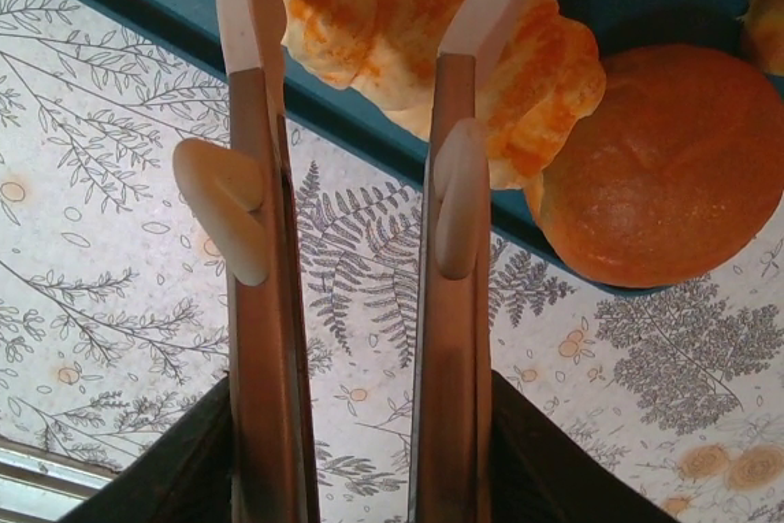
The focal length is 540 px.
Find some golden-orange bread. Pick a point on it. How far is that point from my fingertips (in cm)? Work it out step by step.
Where the fingertips would meet: at (359, 398), depth ≈ 9.6 cm
Golden-orange bread: at (661, 184), depth ≈ 17.3 cm
Ahead = object depth - fingertip depth = 17.3 - 9.6 = 7.7 cm
Right of the fingertips ≈ 10.0 cm
Down from the fingertips ≈ -4.4 cm
Distance = √(ahead² + right² + down²) = √(7.7² + 10.0² + (-4.4)²) = 13.4 cm
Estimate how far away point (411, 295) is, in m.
0.242
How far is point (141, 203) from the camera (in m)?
0.209
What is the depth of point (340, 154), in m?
0.210
